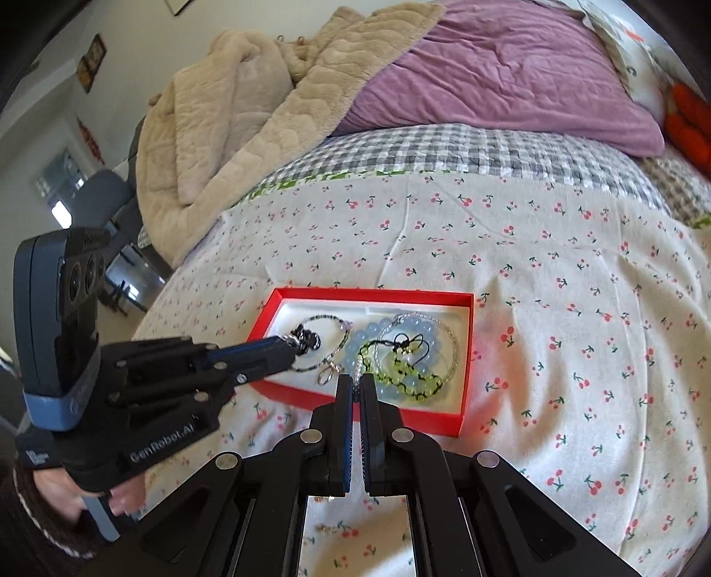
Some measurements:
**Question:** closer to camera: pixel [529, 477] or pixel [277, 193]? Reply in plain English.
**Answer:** That would be pixel [529, 477].

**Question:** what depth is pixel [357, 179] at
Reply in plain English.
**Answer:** Somewhere near 0.361 meters.

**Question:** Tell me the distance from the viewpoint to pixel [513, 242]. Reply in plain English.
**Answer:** 0.243 meters or so.

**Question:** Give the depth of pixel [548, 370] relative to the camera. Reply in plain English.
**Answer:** Pixel [548, 370] sits about 0.171 meters away.

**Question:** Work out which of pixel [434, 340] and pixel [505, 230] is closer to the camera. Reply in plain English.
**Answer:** That would be pixel [434, 340].

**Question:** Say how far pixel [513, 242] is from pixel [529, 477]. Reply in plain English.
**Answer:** 0.219 meters

